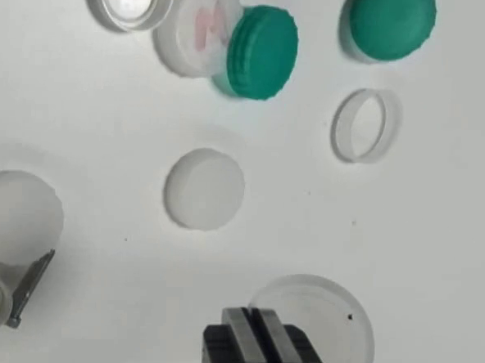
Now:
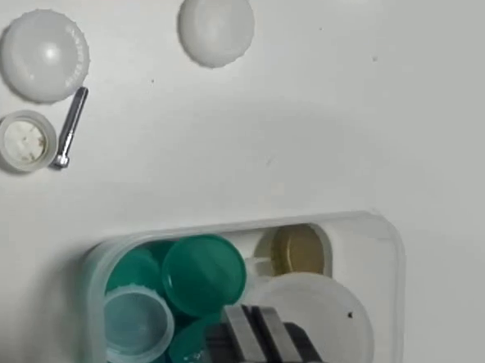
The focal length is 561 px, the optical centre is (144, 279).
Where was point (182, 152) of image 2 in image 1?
[142, 308]
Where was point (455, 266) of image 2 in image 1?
out of view
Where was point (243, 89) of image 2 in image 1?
[218, 249]
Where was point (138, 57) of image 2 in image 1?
[115, 217]
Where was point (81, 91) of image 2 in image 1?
[47, 254]
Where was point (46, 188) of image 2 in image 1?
out of view
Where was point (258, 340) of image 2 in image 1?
on the gripper
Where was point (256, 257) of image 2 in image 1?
out of view
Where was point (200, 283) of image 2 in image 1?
out of view
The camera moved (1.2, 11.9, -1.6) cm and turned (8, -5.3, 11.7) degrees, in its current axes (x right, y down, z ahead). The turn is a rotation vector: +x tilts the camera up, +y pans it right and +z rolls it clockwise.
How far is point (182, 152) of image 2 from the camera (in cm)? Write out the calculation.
Same point in image 1: (142, 308)
Lens distortion: small
Without the rotation = (142, 308) rotated by (-8, 5.3, -11.7) degrees = (208, 382)
Shift in y = 382 - 152 = 230 px
Pixels from centre = 382 - 279 = 103 px
Depth = (focal length · move down - pixels from centre · move ahead) / shift = (561 · 11.9 - 103 · (-1.6)) / 230 = (6675.9 - (-164.8)) / 230 = 6840.7 / 230 = 29.7 cm
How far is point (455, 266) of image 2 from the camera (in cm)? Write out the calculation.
Same point in image 1: out of view, so can't triangulate
Estimated depth ≈ 40.7 cm
